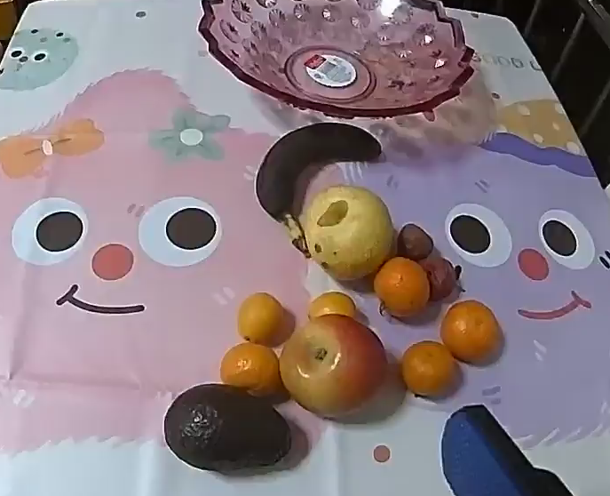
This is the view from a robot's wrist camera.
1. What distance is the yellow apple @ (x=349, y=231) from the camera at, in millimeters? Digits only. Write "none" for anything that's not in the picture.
390
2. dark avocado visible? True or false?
True
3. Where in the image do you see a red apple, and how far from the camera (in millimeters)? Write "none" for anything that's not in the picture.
(x=333, y=366), 338 millimeters
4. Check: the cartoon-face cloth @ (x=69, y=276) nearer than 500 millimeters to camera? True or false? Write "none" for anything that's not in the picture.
True
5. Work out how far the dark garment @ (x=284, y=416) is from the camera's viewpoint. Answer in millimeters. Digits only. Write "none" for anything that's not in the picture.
none
